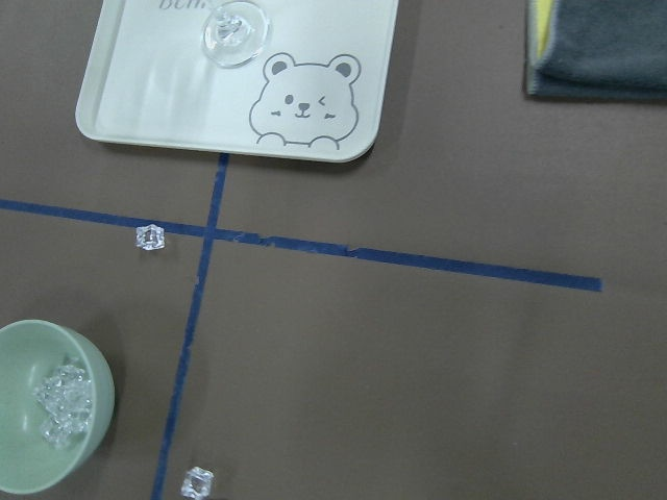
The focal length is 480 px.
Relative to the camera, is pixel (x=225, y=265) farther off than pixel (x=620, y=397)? yes
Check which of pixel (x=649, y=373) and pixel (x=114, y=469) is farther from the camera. pixel (x=114, y=469)
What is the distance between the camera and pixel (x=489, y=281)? 0.374 m
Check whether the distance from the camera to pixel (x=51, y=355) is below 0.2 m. no
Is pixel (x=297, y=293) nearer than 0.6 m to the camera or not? yes
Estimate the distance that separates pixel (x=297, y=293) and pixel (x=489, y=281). 0.156 m
